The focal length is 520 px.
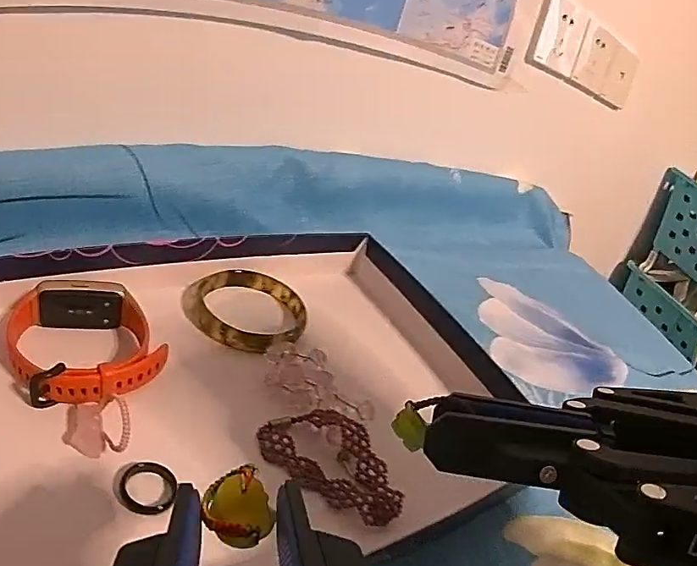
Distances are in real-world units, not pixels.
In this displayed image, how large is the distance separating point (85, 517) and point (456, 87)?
456 millimetres

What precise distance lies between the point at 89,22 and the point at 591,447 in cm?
32.6

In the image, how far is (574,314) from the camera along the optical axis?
44.6 centimetres

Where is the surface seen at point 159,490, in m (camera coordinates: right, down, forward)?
(-0.069, 0.077, 0.174)

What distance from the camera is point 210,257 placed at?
283 mm

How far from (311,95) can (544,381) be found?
26.7 centimetres

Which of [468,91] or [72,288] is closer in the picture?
[72,288]

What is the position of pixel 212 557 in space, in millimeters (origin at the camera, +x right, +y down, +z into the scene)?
(-45, 96, 161)

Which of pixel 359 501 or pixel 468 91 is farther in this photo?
pixel 468 91

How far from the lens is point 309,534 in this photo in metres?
0.093

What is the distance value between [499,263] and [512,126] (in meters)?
0.178

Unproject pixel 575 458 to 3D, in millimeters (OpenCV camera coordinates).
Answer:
(64, 44, 127)

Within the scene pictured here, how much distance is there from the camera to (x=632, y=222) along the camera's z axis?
90.6 cm

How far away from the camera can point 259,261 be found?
304mm

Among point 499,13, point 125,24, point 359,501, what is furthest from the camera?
point 499,13

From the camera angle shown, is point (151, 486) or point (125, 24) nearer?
point (151, 486)

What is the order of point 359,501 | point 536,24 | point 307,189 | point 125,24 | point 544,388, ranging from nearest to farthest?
point 359,501, point 125,24, point 544,388, point 307,189, point 536,24

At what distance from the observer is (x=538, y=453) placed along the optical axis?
135mm

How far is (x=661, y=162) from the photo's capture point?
0.836 m

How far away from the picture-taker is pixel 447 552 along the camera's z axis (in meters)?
0.199

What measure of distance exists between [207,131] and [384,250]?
0.150 meters

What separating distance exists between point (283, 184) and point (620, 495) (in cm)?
32.8

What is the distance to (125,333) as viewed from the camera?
0.766 feet
